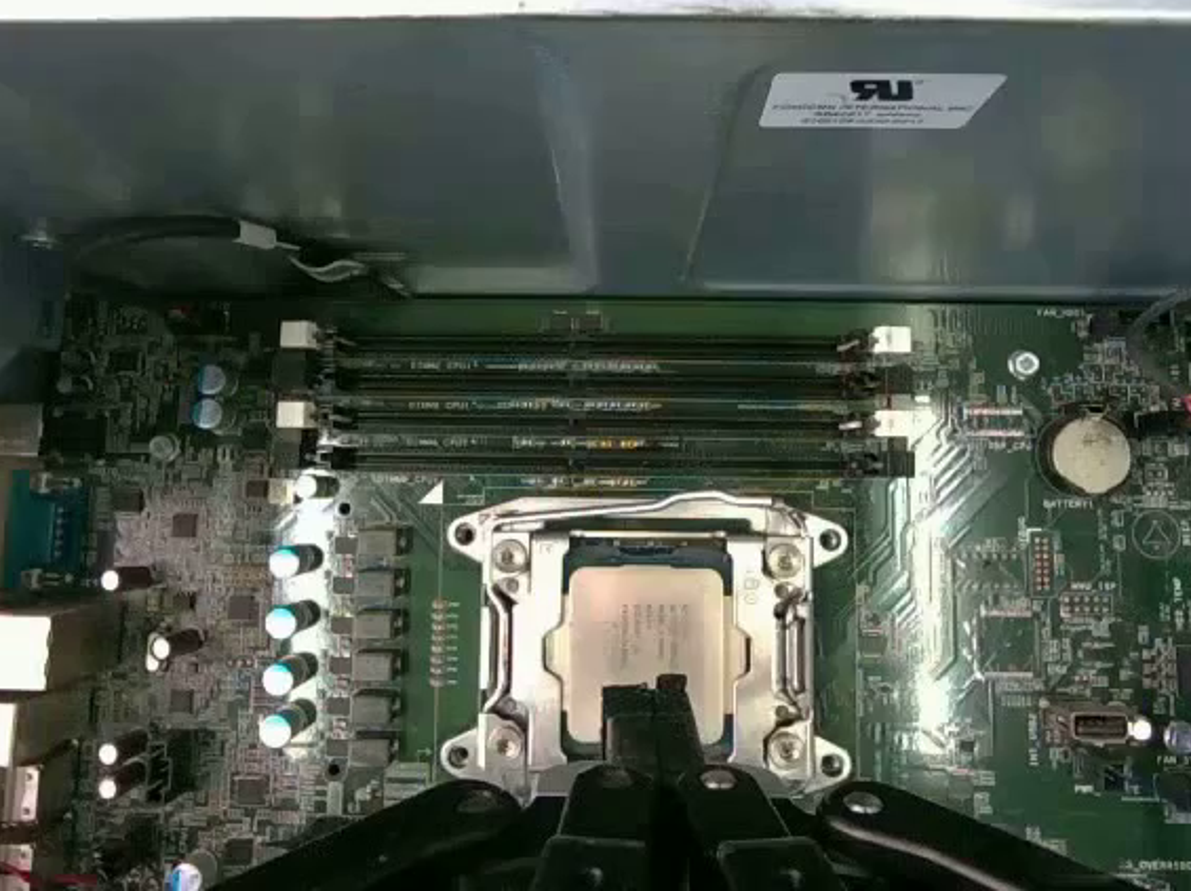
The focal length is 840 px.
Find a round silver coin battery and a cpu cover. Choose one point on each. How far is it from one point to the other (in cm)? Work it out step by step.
Round silver coin battery: at (1086, 447), depth: about 21.3 cm
Cpu cover: at (511, 618), depth: about 21.0 cm
Gap in the image plane: about 15.3 cm
Depth gap = 21.3 - 21.0 = 0.3 cm
Straight-line distance = sqrt(gap in the image plane^2 + depth gap^2) = sqrt(15.3^2 + 0.3^2) = 15.3 cm
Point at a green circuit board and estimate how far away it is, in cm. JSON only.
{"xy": [943, 557], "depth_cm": 21.5}
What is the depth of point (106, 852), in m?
0.208
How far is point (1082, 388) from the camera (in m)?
0.220
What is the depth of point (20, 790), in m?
0.197
